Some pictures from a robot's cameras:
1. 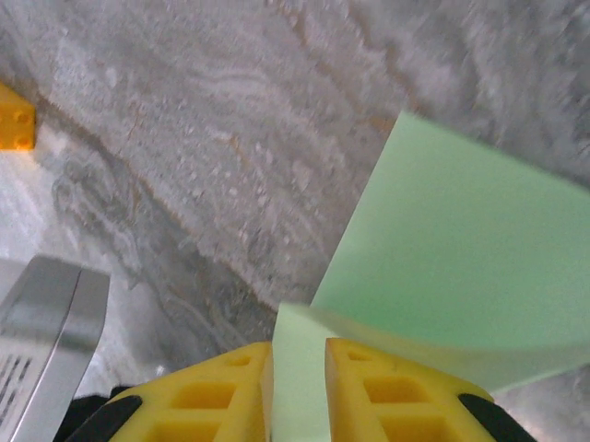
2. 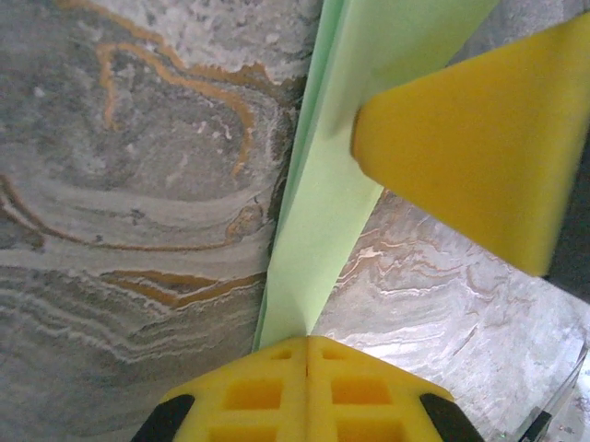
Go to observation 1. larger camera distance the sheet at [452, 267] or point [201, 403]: The sheet at [452, 267].
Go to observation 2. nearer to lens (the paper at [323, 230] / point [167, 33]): Point [167, 33].
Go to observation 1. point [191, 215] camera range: 16.7 cm.
